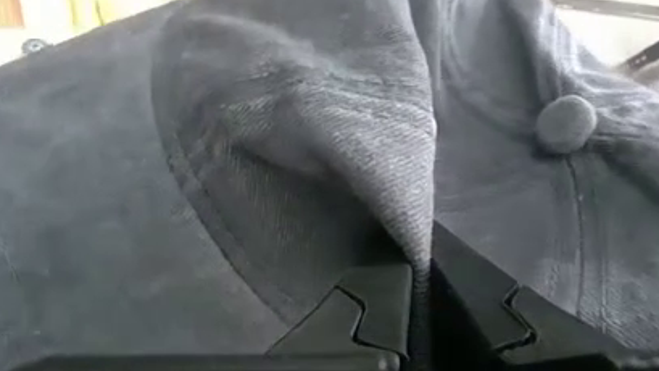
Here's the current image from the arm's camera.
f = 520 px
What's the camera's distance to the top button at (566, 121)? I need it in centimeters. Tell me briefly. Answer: Measured from the camera, the top button at (566, 121) is 12.3 cm away.
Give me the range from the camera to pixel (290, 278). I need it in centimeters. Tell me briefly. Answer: Pixel (290, 278) has a depth from the camera of 11.0 cm.
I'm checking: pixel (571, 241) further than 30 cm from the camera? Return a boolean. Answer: false
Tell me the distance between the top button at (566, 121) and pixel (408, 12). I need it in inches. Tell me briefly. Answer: The real-world distance between the top button at (566, 121) and pixel (408, 12) is approximately 1.9 in.
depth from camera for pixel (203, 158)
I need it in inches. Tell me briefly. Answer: The range from the camera to pixel (203, 158) is 4.6 in.
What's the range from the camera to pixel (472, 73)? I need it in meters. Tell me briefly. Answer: Along the camera's viewing axis, pixel (472, 73) is 0.129 m out.
